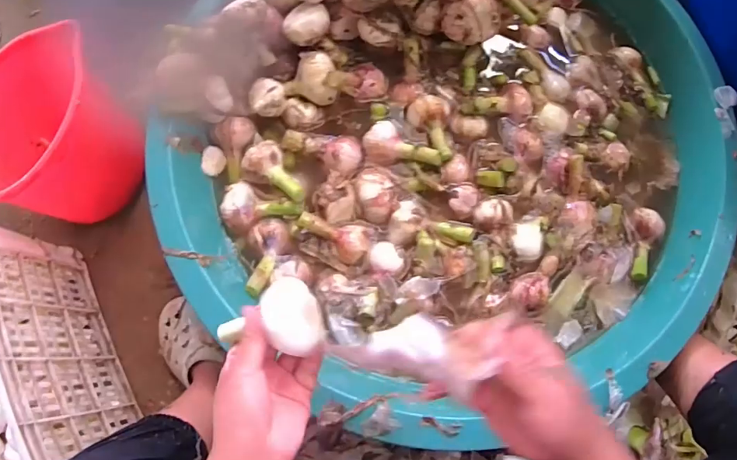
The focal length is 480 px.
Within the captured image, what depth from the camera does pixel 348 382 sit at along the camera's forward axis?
538mm

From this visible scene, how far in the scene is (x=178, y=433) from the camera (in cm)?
45.2

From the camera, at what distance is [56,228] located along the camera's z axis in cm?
74.6

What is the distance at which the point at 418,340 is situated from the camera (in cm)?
28.2

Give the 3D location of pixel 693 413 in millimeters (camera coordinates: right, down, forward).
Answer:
(361, 205, 408)

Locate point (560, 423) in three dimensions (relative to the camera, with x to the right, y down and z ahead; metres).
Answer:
(0.121, 0.121, 0.263)

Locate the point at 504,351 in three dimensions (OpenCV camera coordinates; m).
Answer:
(0.077, 0.069, 0.257)

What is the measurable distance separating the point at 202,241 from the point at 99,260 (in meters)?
0.345

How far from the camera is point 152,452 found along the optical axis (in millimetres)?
404

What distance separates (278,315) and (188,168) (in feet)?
0.997

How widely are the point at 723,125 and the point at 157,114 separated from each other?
72.5 centimetres

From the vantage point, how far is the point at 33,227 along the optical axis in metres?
0.755

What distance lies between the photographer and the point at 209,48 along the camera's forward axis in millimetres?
531

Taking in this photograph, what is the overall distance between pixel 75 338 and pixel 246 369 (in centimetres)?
44.6

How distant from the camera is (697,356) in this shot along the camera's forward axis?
428mm

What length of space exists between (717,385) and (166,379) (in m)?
0.764

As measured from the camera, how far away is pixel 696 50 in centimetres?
50.9
